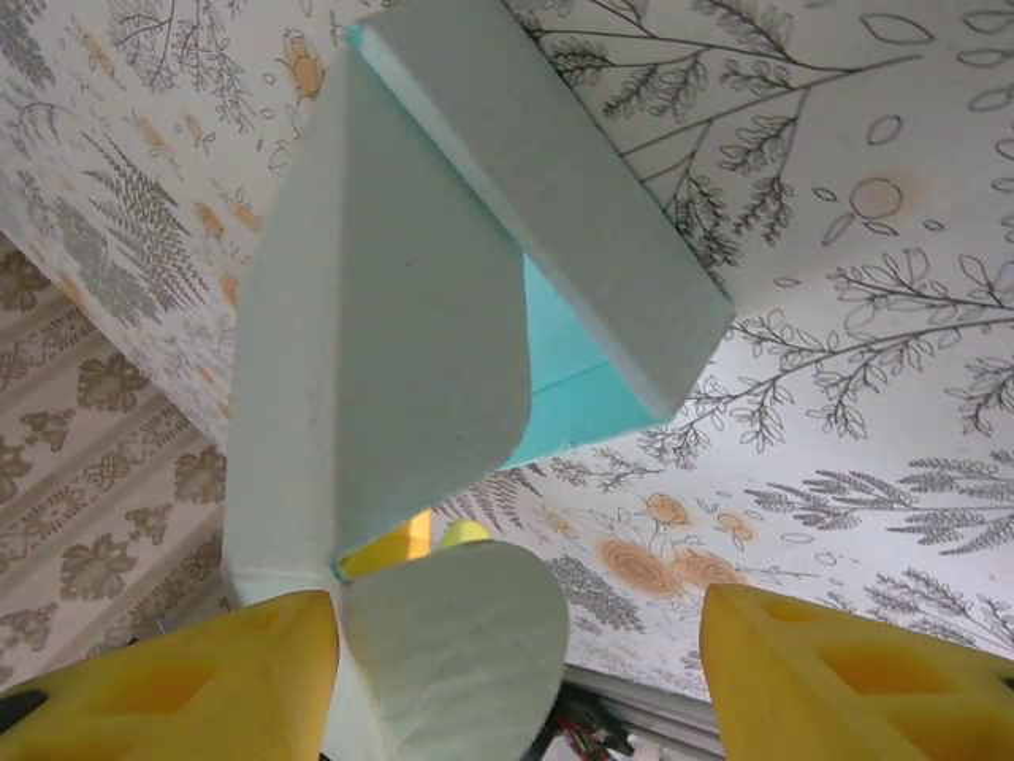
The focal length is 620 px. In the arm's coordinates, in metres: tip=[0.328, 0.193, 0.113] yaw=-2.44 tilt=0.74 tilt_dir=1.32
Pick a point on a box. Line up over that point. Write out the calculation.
Box: at (398, 302)
Spot straight below the gripper: (519, 615)
Gap right in the image ~ -0.046 m
Gap up in the image ~ 0.020 m
Image right, in the arm's axes = (cos(yaw), sin(yaw)) = (cos(-2.44), sin(-2.44)) = (-0.764, -0.645)
Image up, in the arm's axes = (-sin(yaw), cos(yaw)) = (0.645, -0.764)
Move = gap right * image right + gap up * image up = -0.046 * (-0.764, -0.645) + 0.020 * (0.645, -0.764) = (0.048, 0.014) m
Goal = tip + move = (0.328, 0.193) + (0.048, 0.014) = (0.376, 0.207) m
Length of the move = sqrt(0.048**2 + 0.014**2) = 0.050 m
Lined up before the move (within 0.02 m)? 0.050 >= 0.02, so no
